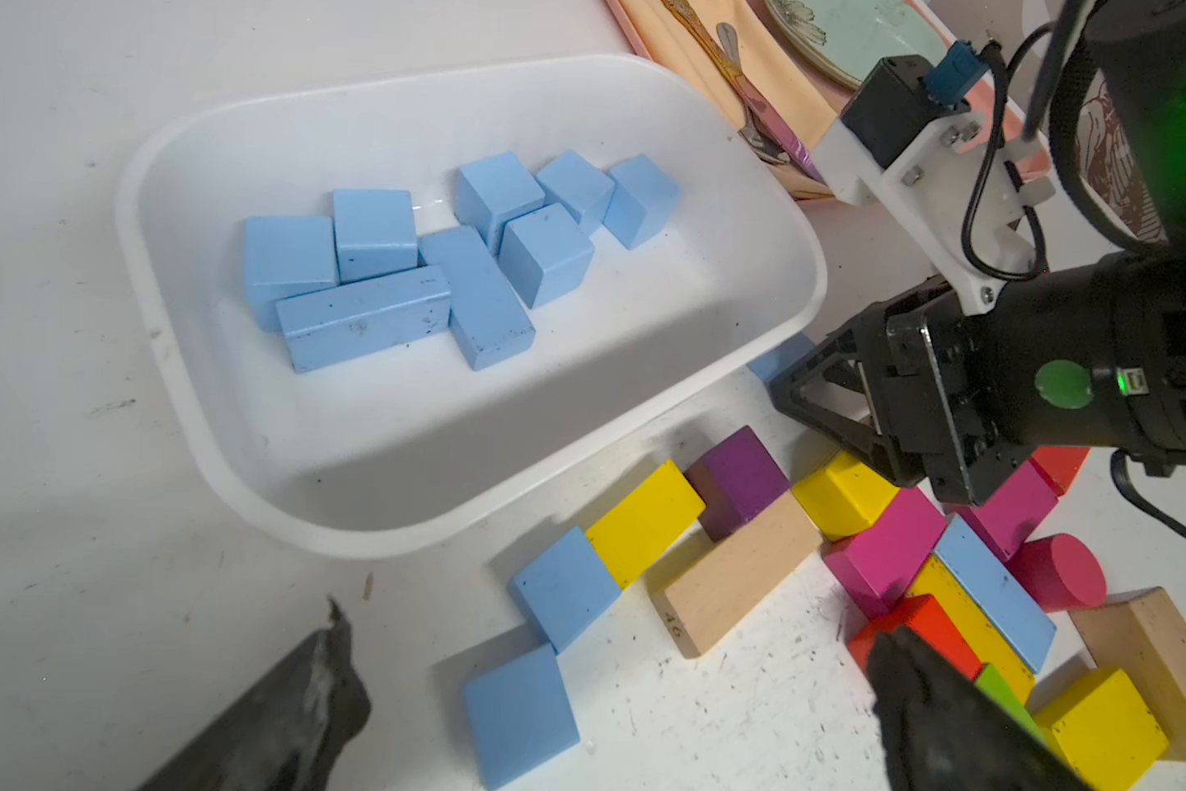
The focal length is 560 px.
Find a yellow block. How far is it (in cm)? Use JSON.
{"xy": [647, 522], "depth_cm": 21.9}
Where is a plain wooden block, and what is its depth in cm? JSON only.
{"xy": [1136, 635], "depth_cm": 25.0}
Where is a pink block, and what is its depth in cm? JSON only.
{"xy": [878, 560], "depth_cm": 23.9}
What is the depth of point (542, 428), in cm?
23.8
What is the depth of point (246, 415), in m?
0.201
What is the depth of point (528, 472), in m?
0.158
